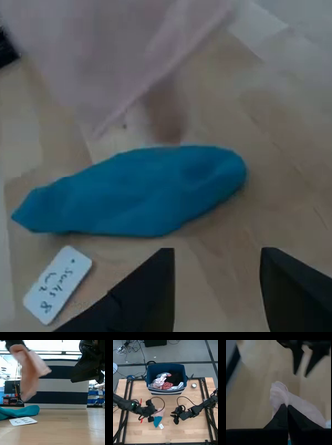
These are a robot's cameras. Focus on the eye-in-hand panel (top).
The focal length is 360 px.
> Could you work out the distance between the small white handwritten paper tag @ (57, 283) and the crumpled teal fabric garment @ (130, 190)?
8.6 cm
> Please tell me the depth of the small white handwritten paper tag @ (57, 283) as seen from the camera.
26.0 cm
